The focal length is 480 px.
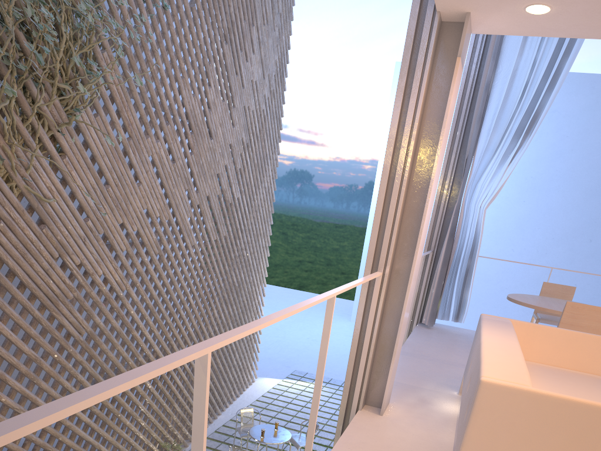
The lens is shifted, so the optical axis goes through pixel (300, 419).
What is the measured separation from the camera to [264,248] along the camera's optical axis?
5185 mm

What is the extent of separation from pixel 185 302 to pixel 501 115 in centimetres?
234

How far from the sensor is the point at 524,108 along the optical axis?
280 centimetres

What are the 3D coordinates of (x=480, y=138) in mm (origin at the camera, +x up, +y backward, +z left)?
(1708, -2938, -1094)

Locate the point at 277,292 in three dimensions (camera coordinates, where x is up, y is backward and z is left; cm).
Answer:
(313, -1190, 57)

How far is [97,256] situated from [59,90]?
70cm

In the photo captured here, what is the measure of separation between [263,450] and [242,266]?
1.80 metres

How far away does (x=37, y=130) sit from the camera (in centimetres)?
189

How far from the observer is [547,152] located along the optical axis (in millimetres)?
7853

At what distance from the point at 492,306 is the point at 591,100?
334 centimetres

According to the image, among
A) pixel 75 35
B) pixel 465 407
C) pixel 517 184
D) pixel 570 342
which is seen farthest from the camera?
pixel 517 184

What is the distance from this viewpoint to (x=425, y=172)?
1.49 m

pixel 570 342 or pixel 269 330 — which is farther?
pixel 269 330

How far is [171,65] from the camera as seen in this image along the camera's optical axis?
2.86 m

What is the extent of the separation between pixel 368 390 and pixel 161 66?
2.27 metres

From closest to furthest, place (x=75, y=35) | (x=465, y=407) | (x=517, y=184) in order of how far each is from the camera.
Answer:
(x=465, y=407), (x=75, y=35), (x=517, y=184)

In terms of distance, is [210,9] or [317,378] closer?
[317,378]

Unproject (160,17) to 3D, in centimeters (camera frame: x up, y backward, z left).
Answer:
(214, -257, 75)

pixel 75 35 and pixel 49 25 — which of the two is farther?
pixel 75 35

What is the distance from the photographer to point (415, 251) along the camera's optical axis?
59.5 inches

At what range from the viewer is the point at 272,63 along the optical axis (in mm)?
4264

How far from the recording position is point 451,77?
1.38 metres

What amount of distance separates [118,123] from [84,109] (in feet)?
0.95
